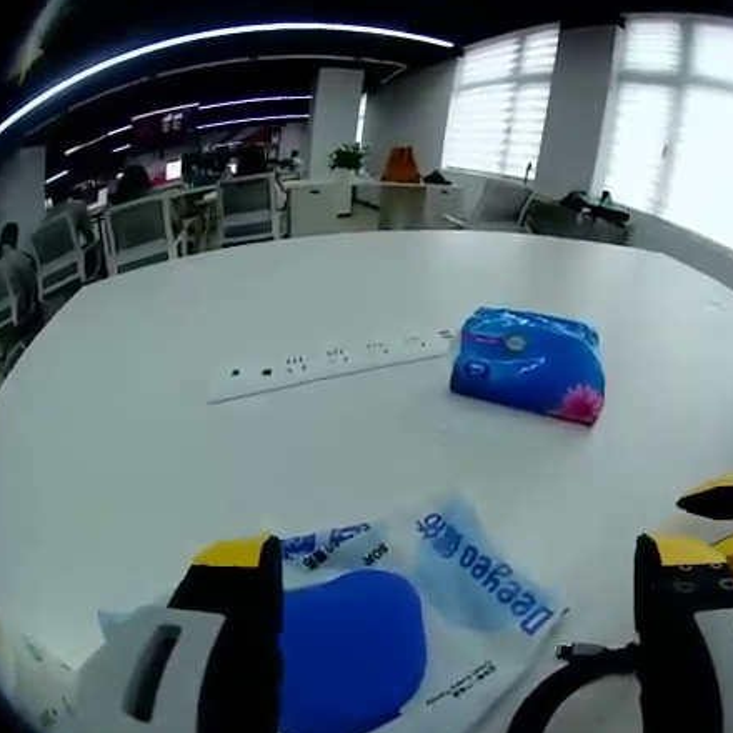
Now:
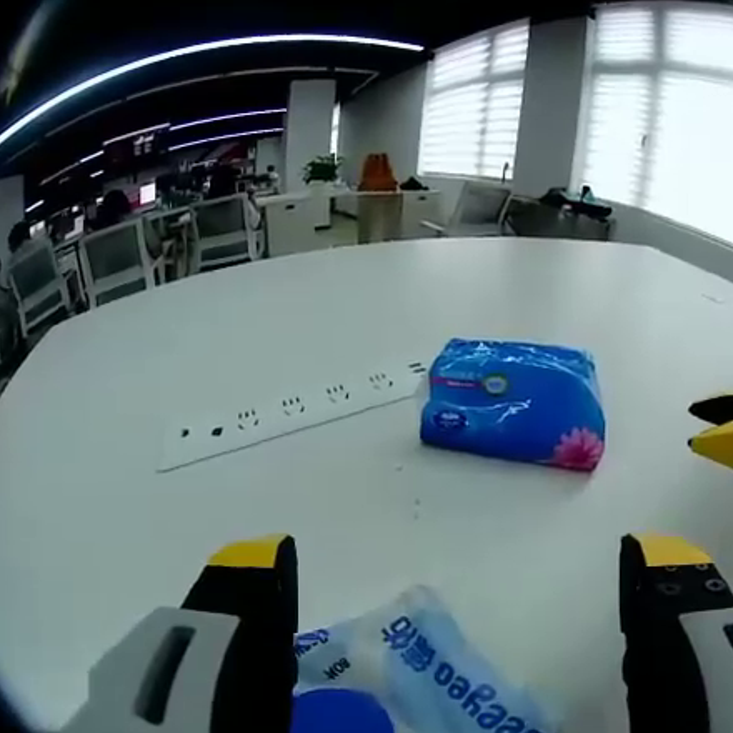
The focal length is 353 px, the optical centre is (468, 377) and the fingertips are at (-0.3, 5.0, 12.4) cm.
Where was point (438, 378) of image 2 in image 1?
[469, 335]
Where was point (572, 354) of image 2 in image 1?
[580, 326]
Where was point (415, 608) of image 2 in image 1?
[445, 506]
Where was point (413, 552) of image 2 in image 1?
[443, 469]
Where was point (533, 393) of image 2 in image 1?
[547, 353]
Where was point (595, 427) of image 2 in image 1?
[596, 385]
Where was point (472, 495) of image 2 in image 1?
[492, 431]
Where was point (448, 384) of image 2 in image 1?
[477, 340]
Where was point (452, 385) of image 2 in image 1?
[480, 341]
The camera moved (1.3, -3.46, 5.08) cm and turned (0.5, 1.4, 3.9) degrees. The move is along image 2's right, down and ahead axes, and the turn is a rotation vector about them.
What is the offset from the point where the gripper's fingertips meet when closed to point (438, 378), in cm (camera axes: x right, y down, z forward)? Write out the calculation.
In image 1: (469, 335)
Lens distortion: small
With the camera's turn undone = (469, 335) rotated by (-0.5, -1.4, -3.9) degrees = (458, 338)
Shift in y = 338 - 378 = -40 px
Pixels from centre = 338 - 377 = -39 px
Depth = (focal length × move down - pixels from centre × move ahead) / shift = (353 × (-3.46) - (-39) × 5.08) / (-40) = (-1221.38 - (-198.12)) / (-40) = -1023.26 / (-40) = 25.6 cm
Right of the camera = (x - centre x) × depth / focal length = (438 - 468) × 25.6 / 353 = -2.2 cm
Down from the camera = (y - centre y) × depth / focal length = (378 - 377) × 25.6 / 353 = 0.1 cm
From the fingertips = (right, down, depth) - fingertips = (-2.2, 0.1, 25.6) - (-0.3, 5.0, 12.4) = (-1.9, -4.9, 13.2) cm
Between the fingers? no
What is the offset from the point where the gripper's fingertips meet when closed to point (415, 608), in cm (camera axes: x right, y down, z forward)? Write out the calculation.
In image 1: (445, 506)
Lens distortion: too large to triangulate
Depth by eye ≈ 14.3 cm
Right of the camera ≈ -2.6 cm
Down from the camera ≈ 11.2 cm
From the fingertips = (right, down, depth) - fingertips = (-2.6, 11.2, 14.3) - (-0.3, 5.0, 12.4) = (-2.3, 6.2, 1.9) cm
Between the fingers? no
